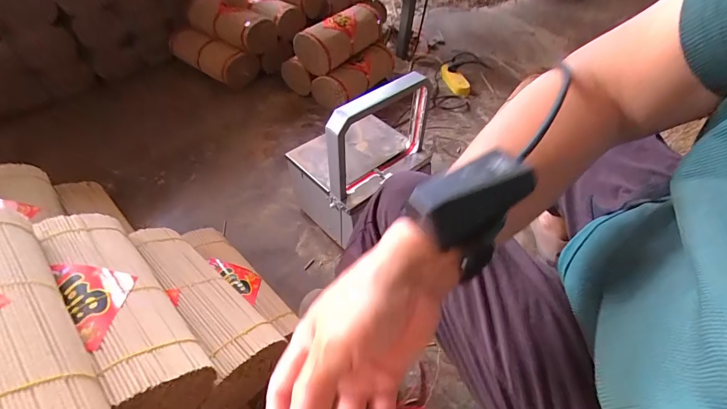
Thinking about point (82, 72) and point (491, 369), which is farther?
point (82, 72)

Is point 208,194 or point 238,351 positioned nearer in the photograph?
point 238,351

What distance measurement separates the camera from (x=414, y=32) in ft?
6.077

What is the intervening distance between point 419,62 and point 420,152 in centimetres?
98.5

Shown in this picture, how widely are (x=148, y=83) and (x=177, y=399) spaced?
4.442 feet

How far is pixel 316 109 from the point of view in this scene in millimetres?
1330

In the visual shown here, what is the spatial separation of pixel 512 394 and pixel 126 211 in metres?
1.010

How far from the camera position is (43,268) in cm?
42.4

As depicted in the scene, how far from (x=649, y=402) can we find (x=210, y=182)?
1.019m

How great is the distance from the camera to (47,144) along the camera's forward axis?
1.404 metres

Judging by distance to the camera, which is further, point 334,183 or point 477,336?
point 334,183

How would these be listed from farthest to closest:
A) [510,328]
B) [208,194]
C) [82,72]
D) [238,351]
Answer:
[82,72]
[208,194]
[238,351]
[510,328]

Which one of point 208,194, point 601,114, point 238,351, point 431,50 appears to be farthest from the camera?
point 431,50

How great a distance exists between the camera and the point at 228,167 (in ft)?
3.283

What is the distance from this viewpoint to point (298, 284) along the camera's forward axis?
79.4 cm

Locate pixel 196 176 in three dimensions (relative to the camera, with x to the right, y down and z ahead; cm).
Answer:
(-46.8, -7.9, 99.3)

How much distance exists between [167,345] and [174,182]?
67.3 cm

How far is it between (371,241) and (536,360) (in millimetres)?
195

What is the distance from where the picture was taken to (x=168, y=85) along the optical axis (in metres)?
1.397

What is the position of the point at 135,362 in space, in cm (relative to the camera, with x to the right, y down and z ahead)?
(-25.1, 17.5, 39.2)

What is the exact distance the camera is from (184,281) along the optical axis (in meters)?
0.567

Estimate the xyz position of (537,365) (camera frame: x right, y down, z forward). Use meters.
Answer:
(0.136, 0.125, 0.277)

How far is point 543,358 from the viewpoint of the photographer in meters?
0.277
